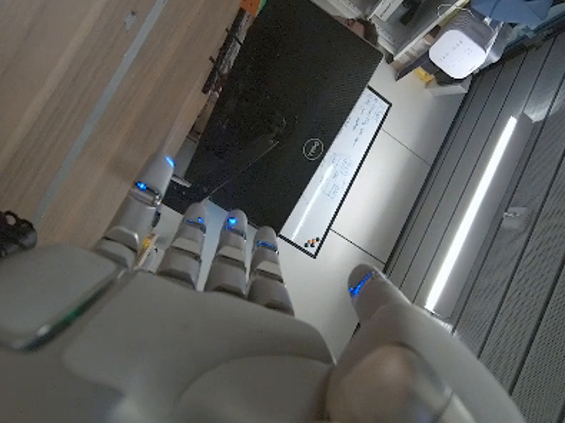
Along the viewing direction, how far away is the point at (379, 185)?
2.37 meters
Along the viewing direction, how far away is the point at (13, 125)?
0.21 meters
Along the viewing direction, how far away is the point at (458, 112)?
2.43 meters
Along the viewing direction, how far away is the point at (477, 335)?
1.55 meters
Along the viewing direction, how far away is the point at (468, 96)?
2.42 meters
